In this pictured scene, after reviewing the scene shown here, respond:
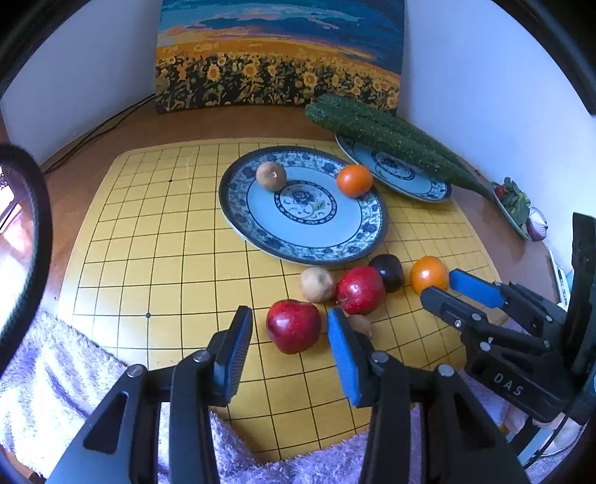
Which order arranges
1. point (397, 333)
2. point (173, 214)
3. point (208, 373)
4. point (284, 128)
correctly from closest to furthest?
1. point (208, 373)
2. point (397, 333)
3. point (173, 214)
4. point (284, 128)

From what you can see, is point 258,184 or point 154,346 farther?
point 258,184

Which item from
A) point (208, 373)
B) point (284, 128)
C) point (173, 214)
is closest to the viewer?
point (208, 373)

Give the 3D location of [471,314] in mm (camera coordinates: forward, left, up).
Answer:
(103, -112, -37)

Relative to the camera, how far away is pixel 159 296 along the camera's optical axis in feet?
0.435

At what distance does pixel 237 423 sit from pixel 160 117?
41.4 cm

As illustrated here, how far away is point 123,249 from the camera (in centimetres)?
14.6

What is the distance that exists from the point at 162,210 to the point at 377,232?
0.183 metres

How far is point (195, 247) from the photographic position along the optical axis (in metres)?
0.158

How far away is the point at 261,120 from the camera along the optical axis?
300 mm

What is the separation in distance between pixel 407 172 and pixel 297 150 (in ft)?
0.515

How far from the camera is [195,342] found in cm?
12.1

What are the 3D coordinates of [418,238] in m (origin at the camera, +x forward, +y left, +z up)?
(0.202, -0.130, 0.015)

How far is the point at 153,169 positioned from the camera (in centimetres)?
20.1

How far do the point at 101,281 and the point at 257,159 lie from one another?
0.179 meters

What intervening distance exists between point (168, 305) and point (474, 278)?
0.767ft

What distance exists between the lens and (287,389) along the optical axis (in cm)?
11.4

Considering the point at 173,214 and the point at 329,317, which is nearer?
the point at 329,317

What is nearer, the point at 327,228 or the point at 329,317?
the point at 329,317

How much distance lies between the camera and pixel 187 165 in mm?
210

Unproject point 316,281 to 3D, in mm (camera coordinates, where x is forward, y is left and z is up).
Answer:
(135, -17, -16)

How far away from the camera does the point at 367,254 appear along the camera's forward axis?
15.7 centimetres

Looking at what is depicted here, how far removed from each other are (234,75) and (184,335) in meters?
0.388
